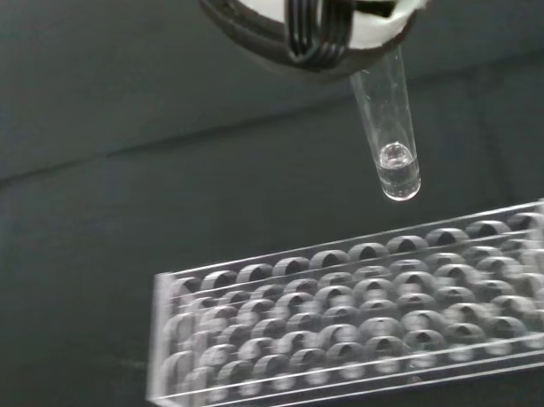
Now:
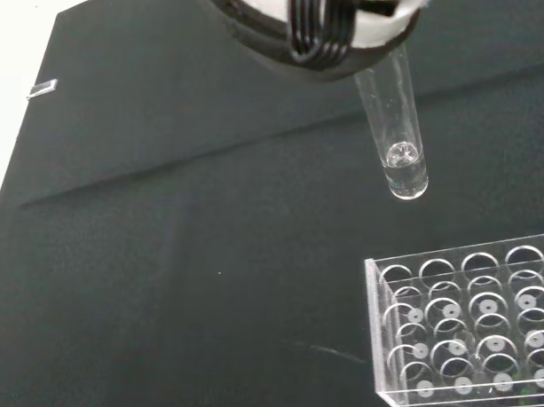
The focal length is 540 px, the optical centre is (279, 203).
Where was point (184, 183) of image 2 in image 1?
[6, 202]
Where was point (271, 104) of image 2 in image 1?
[101, 123]
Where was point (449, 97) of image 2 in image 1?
[262, 124]
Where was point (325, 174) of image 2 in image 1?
[147, 193]
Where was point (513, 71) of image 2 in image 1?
[316, 102]
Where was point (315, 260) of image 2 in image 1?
[130, 276]
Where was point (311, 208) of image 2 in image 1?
[132, 226]
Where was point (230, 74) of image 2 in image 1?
[63, 92]
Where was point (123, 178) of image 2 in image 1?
out of view
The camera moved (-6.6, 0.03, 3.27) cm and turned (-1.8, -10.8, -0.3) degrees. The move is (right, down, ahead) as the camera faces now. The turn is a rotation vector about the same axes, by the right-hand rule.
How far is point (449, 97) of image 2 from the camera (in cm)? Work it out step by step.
In image 1: (262, 124)
Lens distortion: small
Without the rotation = (262, 124) rotated by (1.8, 10.8, 0.3) degrees = (365, 106)
Parallax in x = 365 - 449 = -84 px
Pixels from centre = 365 - 279 = 86 px
Depth = (focal length · move right - pixels from centre · move ahead) / parallax = (540 · (-6.6) - 86 · 3.27) / (-84) = (-3564 - 281.22) / (-84) = -3845.22 / (-84) = 45.8 cm
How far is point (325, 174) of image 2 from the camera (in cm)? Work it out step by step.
In image 1: (147, 193)
Lens distortion: small
Without the rotation = (147, 193) rotated by (1.8, 10.8, 0.3) degrees = (251, 176)
Parallax in x = 251 - 325 = -74 px
Pixels from centre = 251 - 279 = -28 px
Depth = (focal length · move right - pixels from centre · move ahead) / parallax = (540 · (-6.6) - (-28) · 3.27) / (-74) = (-3564 - (-91.56)) / (-74) = -3472.44 / (-74) = 46.9 cm
